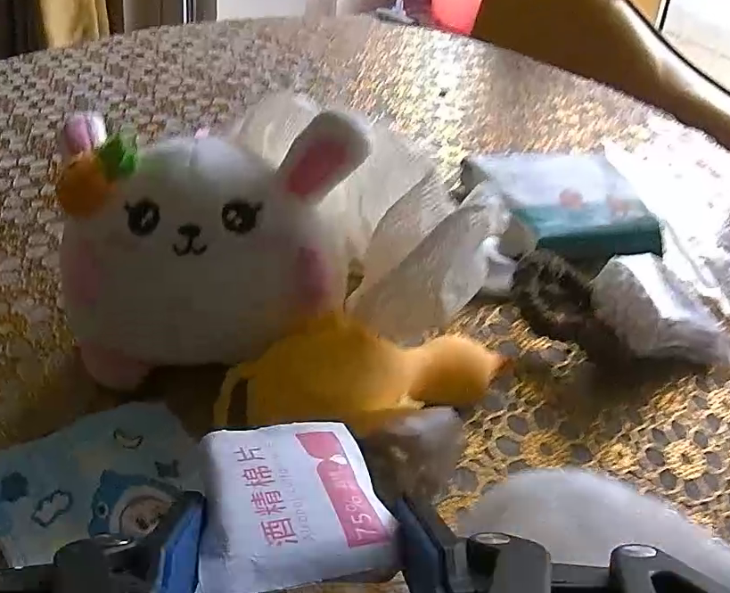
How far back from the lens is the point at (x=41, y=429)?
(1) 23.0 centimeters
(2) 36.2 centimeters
1
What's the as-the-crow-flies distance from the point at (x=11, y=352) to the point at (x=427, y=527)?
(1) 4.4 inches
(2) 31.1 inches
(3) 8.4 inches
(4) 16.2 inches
3
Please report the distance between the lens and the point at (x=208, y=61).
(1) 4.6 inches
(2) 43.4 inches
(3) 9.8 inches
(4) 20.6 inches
4
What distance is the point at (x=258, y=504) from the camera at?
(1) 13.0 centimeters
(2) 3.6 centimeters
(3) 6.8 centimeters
1
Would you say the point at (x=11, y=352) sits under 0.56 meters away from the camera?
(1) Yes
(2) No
1
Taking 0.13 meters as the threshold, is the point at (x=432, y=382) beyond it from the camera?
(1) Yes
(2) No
1
